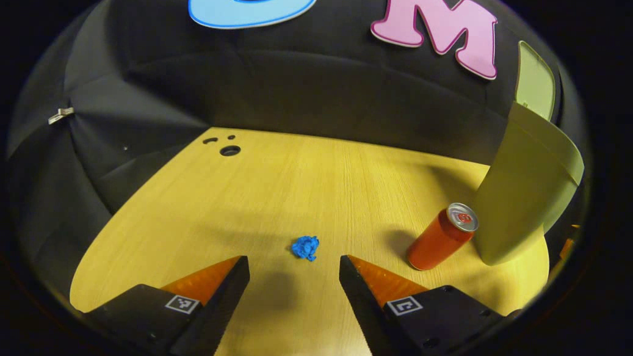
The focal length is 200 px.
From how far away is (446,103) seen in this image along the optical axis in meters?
0.375

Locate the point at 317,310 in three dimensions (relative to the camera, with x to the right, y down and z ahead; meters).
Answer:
(0.008, 0.185, 0.189)

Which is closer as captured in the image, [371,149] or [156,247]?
[156,247]

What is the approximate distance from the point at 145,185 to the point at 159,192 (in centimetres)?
5.8

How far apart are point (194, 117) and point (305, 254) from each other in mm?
525

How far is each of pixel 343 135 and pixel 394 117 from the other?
15.0 cm

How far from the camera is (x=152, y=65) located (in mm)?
290

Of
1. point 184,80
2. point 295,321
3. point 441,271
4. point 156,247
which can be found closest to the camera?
point 295,321

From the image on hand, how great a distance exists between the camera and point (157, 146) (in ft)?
1.486

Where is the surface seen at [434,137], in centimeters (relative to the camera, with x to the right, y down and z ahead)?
(33.8, -12.6, 47.0)

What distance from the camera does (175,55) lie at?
0.291 metres

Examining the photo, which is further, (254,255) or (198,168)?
(198,168)

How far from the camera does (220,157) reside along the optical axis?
430mm

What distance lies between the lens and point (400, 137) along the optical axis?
502 millimetres

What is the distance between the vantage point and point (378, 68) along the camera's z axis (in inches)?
13.59

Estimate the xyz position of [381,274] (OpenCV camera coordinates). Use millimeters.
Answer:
(47, 76, 116)

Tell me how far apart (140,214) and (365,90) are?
55.3 cm

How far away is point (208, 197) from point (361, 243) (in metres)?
0.282

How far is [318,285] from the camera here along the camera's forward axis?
221mm

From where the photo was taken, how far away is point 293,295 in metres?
0.204

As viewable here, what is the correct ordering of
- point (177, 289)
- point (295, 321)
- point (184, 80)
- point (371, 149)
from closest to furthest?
point (177, 289)
point (295, 321)
point (184, 80)
point (371, 149)

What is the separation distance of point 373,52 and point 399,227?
1.292 ft
